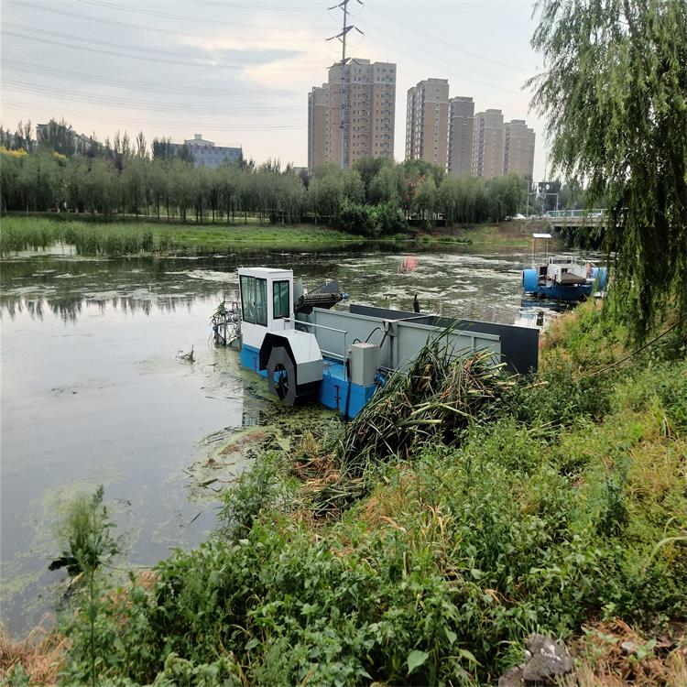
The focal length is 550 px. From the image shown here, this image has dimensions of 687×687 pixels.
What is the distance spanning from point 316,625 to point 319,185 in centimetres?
5855

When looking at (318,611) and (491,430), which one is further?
(491,430)

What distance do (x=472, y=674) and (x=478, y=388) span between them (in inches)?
159

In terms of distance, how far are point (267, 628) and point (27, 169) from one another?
50.5 m

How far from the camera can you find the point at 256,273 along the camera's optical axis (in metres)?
10.0

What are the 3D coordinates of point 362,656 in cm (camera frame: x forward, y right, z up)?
(263, 9, -151)

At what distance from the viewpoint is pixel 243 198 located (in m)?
55.0

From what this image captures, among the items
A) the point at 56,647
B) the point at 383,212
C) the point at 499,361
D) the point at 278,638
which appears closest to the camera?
the point at 278,638

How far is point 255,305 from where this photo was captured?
1029cm

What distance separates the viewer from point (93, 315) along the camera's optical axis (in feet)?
54.3

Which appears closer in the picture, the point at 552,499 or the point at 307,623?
the point at 307,623

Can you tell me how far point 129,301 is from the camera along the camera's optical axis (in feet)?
61.8

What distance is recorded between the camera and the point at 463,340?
24.4ft

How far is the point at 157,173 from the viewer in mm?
50688

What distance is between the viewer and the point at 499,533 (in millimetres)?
3406

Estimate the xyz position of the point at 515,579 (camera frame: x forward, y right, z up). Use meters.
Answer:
(3.17, 1.00, -1.37)

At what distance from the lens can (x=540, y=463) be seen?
15.2ft

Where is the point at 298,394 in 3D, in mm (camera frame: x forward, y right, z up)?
(8828, -733, -822)

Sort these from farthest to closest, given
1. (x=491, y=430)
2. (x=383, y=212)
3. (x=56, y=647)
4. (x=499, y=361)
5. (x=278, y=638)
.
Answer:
1. (x=383, y=212)
2. (x=499, y=361)
3. (x=491, y=430)
4. (x=56, y=647)
5. (x=278, y=638)

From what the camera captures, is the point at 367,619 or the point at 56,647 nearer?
the point at 367,619

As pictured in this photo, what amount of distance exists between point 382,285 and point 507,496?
21.0 metres

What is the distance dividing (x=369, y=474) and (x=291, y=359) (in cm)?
373

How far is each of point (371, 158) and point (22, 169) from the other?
37006 millimetres
